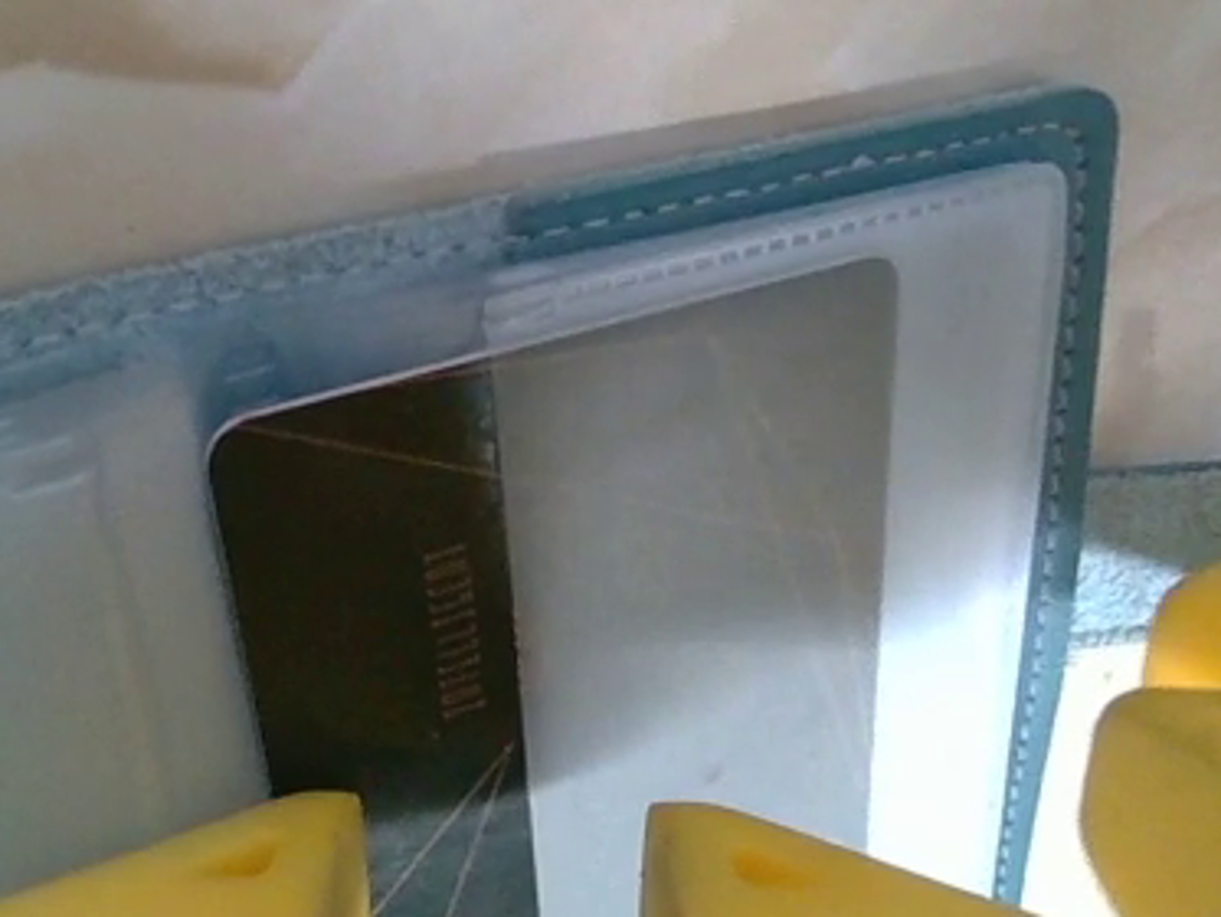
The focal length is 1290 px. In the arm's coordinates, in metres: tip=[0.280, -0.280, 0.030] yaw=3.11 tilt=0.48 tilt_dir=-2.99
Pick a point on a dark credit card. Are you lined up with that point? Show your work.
Dark credit card: pixel (355, 578)
Where the gripper would land: (452, 786)
Gap right in the picture ≈ -0.007 m
Gap up in the picture ≈ 0.020 m
Picture right, in the arm's axes = (cos(yaw), sin(yaw)) = (cos(3.11), sin(3.11)) = (-1.000, 0.032)
Picture up, in the arm's axes = (-sin(yaw), cos(yaw)) = (-0.032, -1.000)
Move = gap right · picture right + gap up · picture up = -0.007 · (-1.000, 0.032) + 0.020 · (-0.032, -1.000) = (0.006, -0.020) m
New position = tip + move = (0.280, -0.280) + (0.006, -0.020) = (0.286, -0.300) m
Length of the move = √(0.006² + (-0.020)²) = 0.021 m
Lined up (within 0.02 m)? 0.021 ≥ 0.02, so no
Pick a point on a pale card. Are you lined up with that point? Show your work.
Pale card: pixel (698, 545)
Where the gripper would land: (452, 786)
Gap right in the picture ≈ 0.024 m
Gap up in the picture ≈ 0.015 m
Picture right, in the arm's axes = (cos(yaw), sin(yaw)) = (cos(3.11), sin(3.11)) = (-1.000, 0.032)
Picture up, in the arm's axes = (-sin(yaw), cos(yaw)) = (-0.032, -1.000)
Move = gap right · picture right + gap up · picture up = 0.024 · (-1.000, 0.032) + 0.015 · (-0.032, -1.000) = (-0.024, -0.014) m
New position = tip + move = (0.280, -0.280) + (-0.024, -0.014) = (0.256, -0.294) m
Length of the move = √((-0.024)² + (-0.014)²) = 0.028 m
Lined up (within 0.02 m)? 0.028 ≥ 0.02, so no
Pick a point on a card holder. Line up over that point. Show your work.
Card holder: pixel (780, 185)
Where the gripper would land: (452, 786)
Gap right in the picture ≈ 0.031 m
Gap up in the picture ≈ 0.044 m
Picture right, in the arm's axes = (cos(yaw), sin(yaw)) = (cos(3.11), sin(3.11)) = (-1.000, 0.032)
Picture up, in the arm's axes = (-sin(yaw), cos(yaw)) = (-0.032, -1.000)
Move = gap right · picture right + gap up · picture up = 0.031 · (-1.000, 0.032) + 0.044 · (-0.032, -1.000) = (-0.032, -0.043) m
New position = tip + move = (0.280, -0.280) + (-0.032, -0.043) = (0.248, -0.323) m
Length of the move = √((-0.032)² + (-0.043)²) = 0.054 m
Already lined up (within 0.02 m)? 0.054 ≥ 0.02, so no
